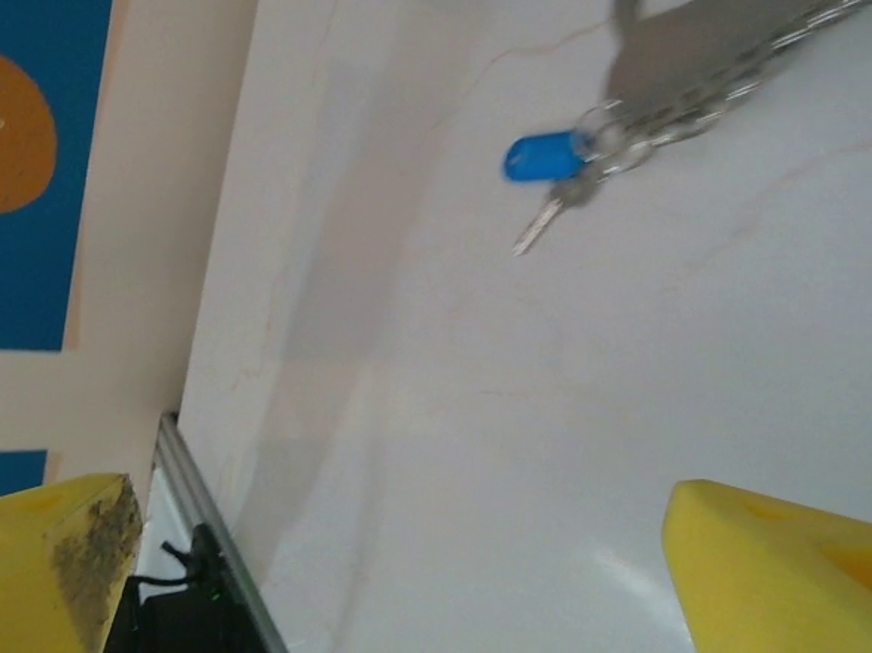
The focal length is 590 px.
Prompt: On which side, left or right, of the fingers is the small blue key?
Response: right

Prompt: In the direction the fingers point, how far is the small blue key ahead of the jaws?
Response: about 7.4 in

